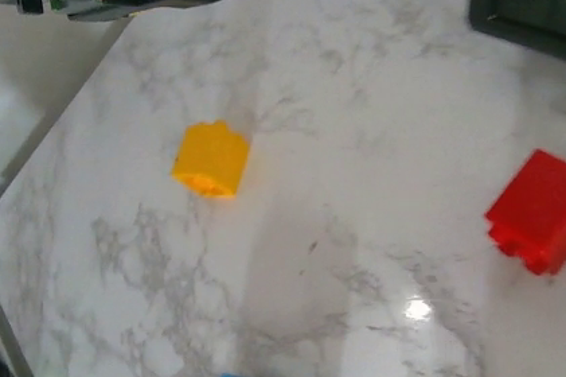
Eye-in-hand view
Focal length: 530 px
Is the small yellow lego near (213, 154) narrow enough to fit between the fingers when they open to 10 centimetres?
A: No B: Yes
B
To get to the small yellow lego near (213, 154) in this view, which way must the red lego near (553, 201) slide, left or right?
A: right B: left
B
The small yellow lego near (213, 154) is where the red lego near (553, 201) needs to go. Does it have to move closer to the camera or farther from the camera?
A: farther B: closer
A
